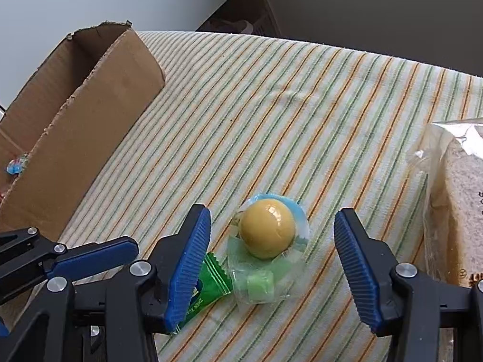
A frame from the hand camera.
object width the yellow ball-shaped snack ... 0.026 metres
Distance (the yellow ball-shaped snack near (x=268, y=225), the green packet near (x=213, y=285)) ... 0.043 metres
